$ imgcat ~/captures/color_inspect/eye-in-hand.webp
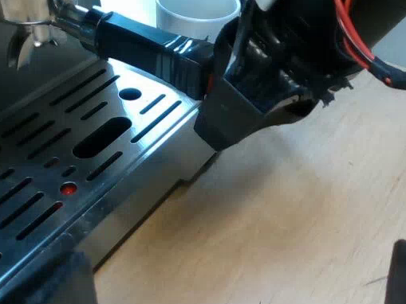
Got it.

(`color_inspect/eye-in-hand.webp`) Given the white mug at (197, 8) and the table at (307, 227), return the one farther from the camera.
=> the white mug
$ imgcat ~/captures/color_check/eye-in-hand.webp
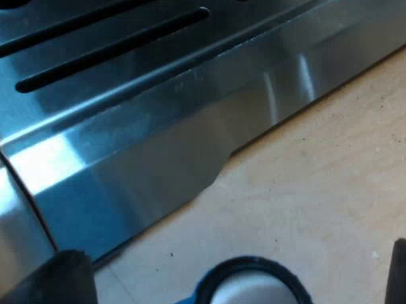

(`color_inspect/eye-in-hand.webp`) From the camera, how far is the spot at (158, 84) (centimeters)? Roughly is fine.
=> about 43 cm
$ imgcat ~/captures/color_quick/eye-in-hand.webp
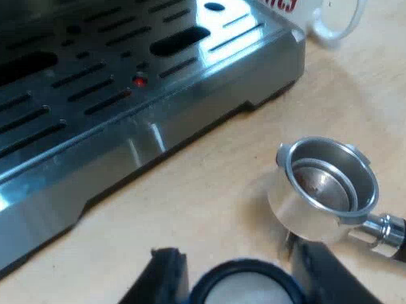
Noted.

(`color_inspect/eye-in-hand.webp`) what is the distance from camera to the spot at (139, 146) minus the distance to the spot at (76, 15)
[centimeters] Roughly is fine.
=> about 7 cm
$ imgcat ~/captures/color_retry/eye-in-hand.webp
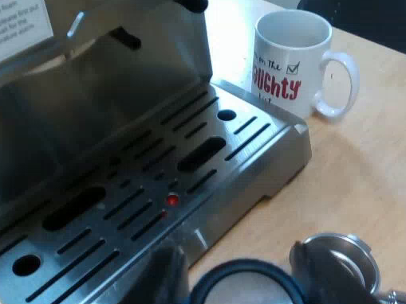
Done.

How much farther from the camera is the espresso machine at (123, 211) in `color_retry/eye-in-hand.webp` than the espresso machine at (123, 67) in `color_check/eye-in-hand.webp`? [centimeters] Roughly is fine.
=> 24 cm
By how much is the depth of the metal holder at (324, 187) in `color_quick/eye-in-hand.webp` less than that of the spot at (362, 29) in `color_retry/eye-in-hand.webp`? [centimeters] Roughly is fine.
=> 72 cm
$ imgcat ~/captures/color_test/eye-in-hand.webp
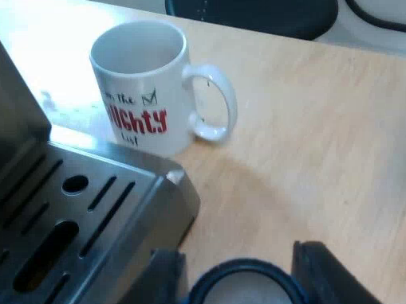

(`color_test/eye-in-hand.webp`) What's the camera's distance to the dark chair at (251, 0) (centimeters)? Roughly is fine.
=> about 95 cm
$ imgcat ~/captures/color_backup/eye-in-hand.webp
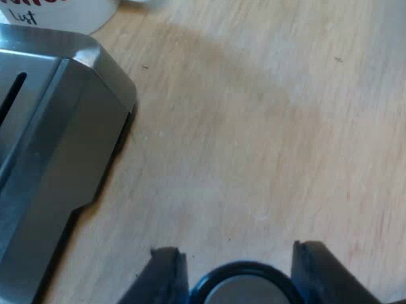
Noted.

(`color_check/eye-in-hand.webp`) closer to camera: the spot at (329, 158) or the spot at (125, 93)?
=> the spot at (125, 93)
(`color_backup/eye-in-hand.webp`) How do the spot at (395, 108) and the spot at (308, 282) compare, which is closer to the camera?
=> the spot at (308, 282)
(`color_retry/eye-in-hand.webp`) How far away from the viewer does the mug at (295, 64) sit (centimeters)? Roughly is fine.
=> about 49 cm
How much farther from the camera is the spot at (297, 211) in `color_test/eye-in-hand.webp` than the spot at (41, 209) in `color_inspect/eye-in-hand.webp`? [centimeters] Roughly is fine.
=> 8 cm
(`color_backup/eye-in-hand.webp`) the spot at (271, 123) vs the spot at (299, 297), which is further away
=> the spot at (271, 123)
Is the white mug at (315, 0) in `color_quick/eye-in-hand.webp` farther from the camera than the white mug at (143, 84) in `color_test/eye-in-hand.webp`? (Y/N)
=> Y
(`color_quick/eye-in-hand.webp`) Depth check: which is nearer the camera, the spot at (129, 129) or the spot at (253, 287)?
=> the spot at (253, 287)
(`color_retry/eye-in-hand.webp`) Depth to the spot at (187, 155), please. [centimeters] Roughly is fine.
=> about 43 cm
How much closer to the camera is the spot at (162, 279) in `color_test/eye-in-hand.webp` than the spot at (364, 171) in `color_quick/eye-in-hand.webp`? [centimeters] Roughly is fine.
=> 19 cm
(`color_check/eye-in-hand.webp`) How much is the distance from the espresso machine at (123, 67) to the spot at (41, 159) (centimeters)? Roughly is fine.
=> about 4 cm
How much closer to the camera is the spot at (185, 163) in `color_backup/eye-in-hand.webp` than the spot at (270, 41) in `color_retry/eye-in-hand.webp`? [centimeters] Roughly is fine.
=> 27 cm
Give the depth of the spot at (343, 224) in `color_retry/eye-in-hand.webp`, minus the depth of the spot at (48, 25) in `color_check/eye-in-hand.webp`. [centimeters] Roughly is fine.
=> 29 cm
